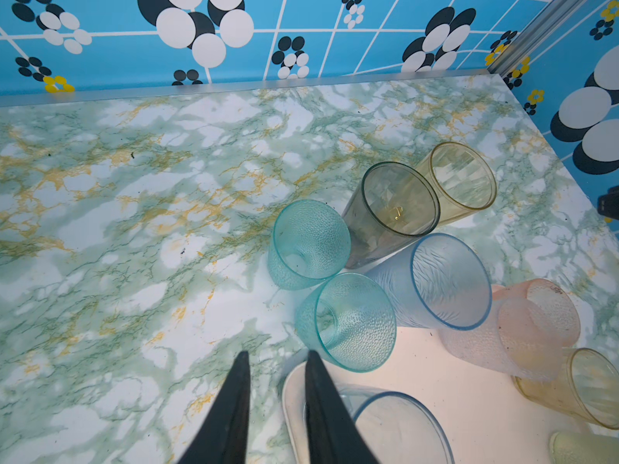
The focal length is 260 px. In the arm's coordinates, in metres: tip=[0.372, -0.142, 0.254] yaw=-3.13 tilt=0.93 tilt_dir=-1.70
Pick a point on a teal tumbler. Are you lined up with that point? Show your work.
Teal tumbler: pixel (315, 227)
Going straight down, the gripper lands at: (235, 354)
Gap right in the picture ≈ 0.067 m
Gap up in the picture ≈ 0.109 m
Picture right, in the arm's axes = (cos(yaw), sin(yaw)) = (cos(-3.13), sin(-3.13)) = (-1.000, -0.012)
Picture up, in the arm's axes = (-sin(yaw), cos(yaw)) = (0.012, -1.000)
Move = gap right × picture right + gap up × picture up = 0.067 × (-1.000, -0.012) + 0.109 × (0.012, -1.000) = (-0.066, -0.110) m
New position = tip + move = (0.372, -0.142) + (-0.066, -0.110) = (0.306, -0.252) m
Distance to move = √((-0.066)² + (-0.110)²) = 0.128 m
Lined up (within 0.02 m)? 0.128 ≥ 0.02, so no
